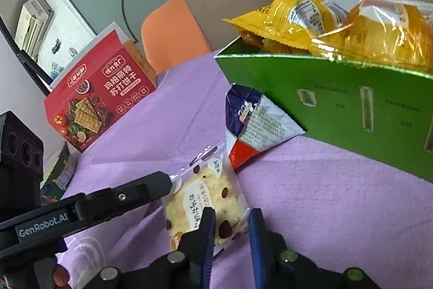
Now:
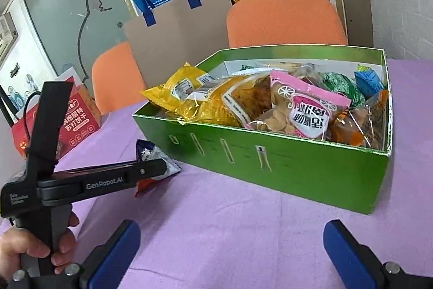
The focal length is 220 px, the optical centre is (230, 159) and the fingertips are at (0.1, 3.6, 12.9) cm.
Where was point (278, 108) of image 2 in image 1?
out of view
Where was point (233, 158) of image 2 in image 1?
out of view
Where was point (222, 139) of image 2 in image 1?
out of view
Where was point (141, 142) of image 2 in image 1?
[238, 90]
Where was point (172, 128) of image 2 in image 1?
[319, 75]
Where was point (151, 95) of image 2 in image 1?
[245, 24]
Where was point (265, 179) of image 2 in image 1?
out of view
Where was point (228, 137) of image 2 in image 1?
out of view
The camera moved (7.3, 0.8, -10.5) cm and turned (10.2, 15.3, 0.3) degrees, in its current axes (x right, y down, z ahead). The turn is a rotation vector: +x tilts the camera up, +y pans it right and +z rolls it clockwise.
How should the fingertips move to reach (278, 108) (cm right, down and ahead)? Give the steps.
Match in image 1: out of view, so can't triangulate
Depth by eye ≈ 18.1 cm
Right of the camera ≈ 4.1 cm
Down from the camera ≈ -4.3 cm
From the fingertips = (right, down, depth) - fingertips = (4.1, -4.3, 18.1) - (0.1, 3.6, 12.9) = (4.0, -7.9, 5.2) cm
Would the fingertips close on that exact spot? no
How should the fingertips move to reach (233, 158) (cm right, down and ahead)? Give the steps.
Match in image 1: out of view, so can't triangulate
Depth by eye ≈ 19.8 cm
Right of the camera = (x - centre x) · depth / focal length = (233 - 230) · 19.8 / 220 = 0.3 cm
Down from the camera = (y - centre y) · depth / focal length = (158 - 159) · 19.8 / 220 = -0.1 cm
From the fingertips = (right, down, depth) - fingertips = (0.3, -0.1, 19.8) - (0.1, 3.6, 12.9) = (0.2, -3.7, 6.9) cm
Would the fingertips close on that exact spot? no
